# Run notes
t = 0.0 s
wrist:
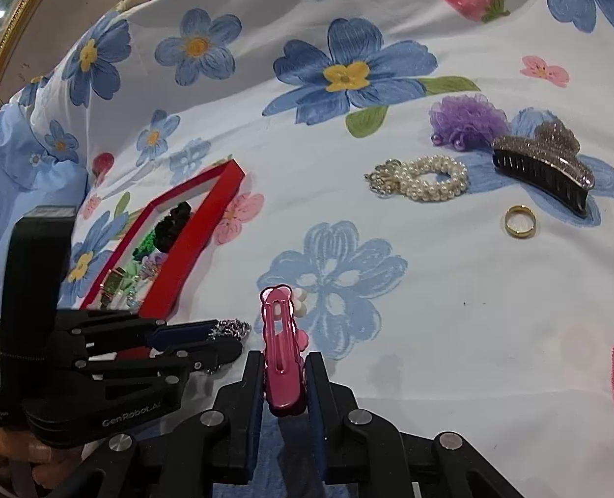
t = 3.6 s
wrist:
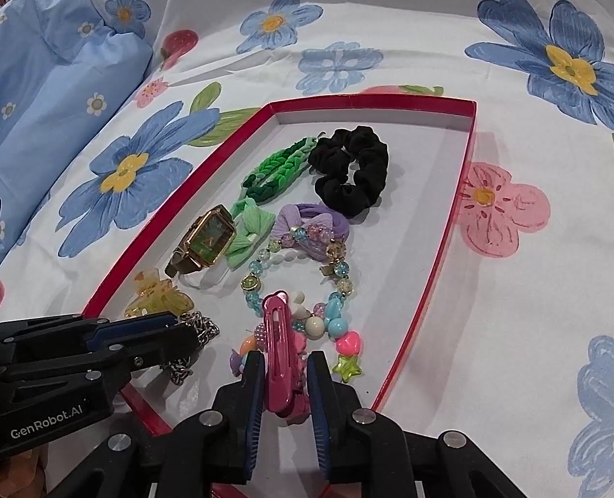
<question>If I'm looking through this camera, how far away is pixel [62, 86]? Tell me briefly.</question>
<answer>From the lens, pixel [62, 86] is about 41.9 cm away.</answer>
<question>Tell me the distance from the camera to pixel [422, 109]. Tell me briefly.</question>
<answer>Pixel [422, 109] appears at a camera distance of 22.3 cm.</answer>
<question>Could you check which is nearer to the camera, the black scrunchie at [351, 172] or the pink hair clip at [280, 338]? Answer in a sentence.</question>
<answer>Weighing the black scrunchie at [351, 172] against the pink hair clip at [280, 338] for camera distance, the nearer is the pink hair clip.</answer>
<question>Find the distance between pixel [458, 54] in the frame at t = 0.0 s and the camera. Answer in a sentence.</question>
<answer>Pixel [458, 54] in the frame at t = 0.0 s has a depth from the camera of 34.7 cm.</answer>
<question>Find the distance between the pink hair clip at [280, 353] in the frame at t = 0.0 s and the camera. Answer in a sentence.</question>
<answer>The z-distance from the camera to the pink hair clip at [280, 353] in the frame at t = 0.0 s is 11.9 cm.</answer>
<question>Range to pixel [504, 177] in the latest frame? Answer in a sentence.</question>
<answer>Pixel [504, 177] in the latest frame has a depth from the camera of 17.2 cm.</answer>
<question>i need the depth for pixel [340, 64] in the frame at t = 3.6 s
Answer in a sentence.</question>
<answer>Seen from the camera, pixel [340, 64] in the frame at t = 3.6 s lies at a depth of 32.3 cm.</answer>
